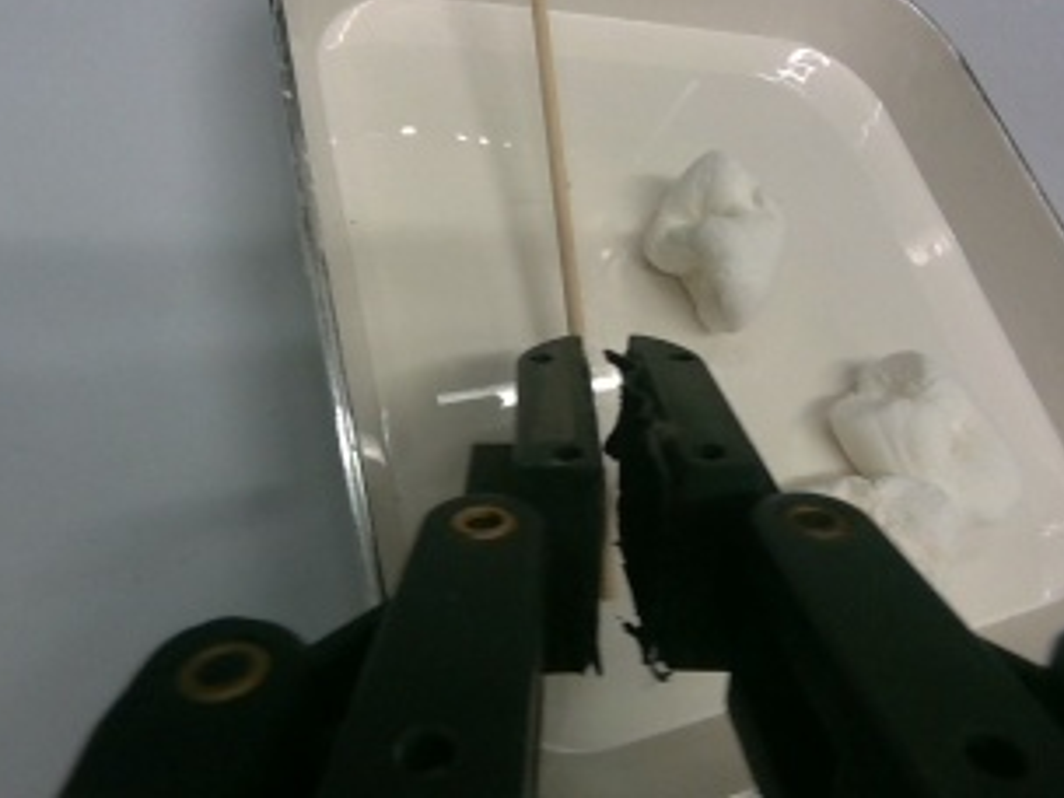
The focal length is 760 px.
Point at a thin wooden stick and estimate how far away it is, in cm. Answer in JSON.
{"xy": [554, 145], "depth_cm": 14.0}
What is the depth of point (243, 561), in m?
0.096
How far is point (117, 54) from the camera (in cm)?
12.1
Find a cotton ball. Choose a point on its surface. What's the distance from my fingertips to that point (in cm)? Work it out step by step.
Where the fingertips would meet: pixel (600, 422), depth ≈ 11.2 cm
Cotton ball: pixel (715, 236), depth ≈ 12.7 cm
Ahead = object depth - fingertip depth = 12.7 - 11.2 = 1.5 cm
Right of the fingertips ≈ 2.1 cm
Down from the fingertips ≈ -3.0 cm
Total distance = √(ahead² + right² + down²) = √(1.5² + 2.1² + (-3.0)²) = 4.0 cm
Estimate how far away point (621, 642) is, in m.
0.105
